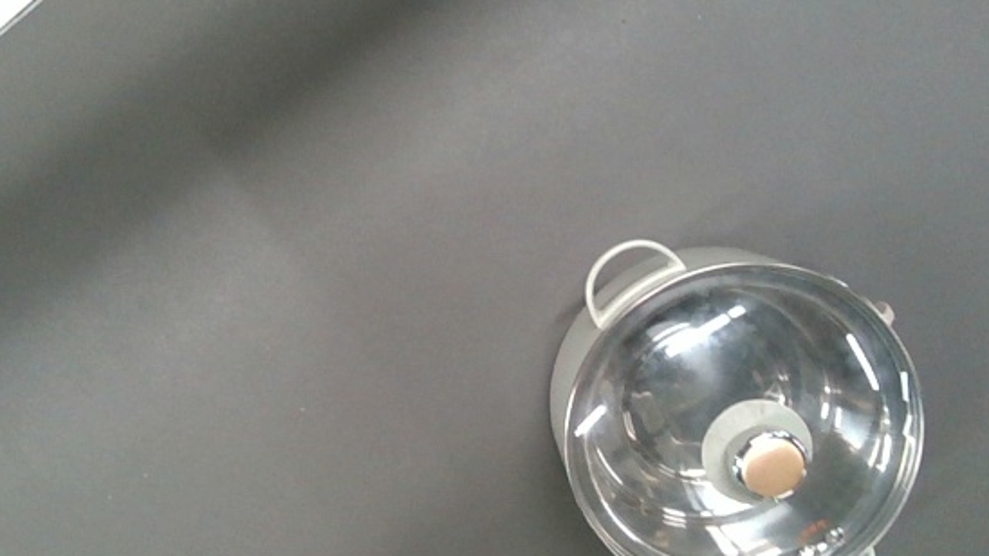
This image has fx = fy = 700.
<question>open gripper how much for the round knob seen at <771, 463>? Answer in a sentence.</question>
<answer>The real-world width of the round knob seen at <771, 463> is close to 4.0 cm.</answer>
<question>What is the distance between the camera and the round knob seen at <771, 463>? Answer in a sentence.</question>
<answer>From the lens, the round knob seen at <771, 463> is about 41.4 cm away.</answer>
